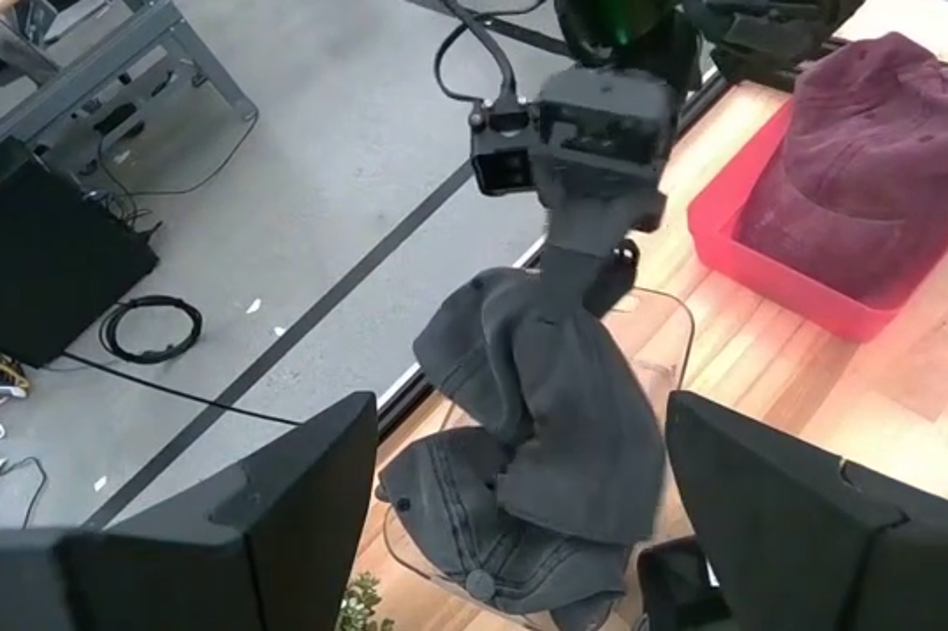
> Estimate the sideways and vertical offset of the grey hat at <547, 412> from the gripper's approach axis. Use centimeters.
right: 3.0 centimeters, down: 9.9 centimeters
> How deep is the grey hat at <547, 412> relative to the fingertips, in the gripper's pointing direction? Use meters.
roughly 0.183 meters
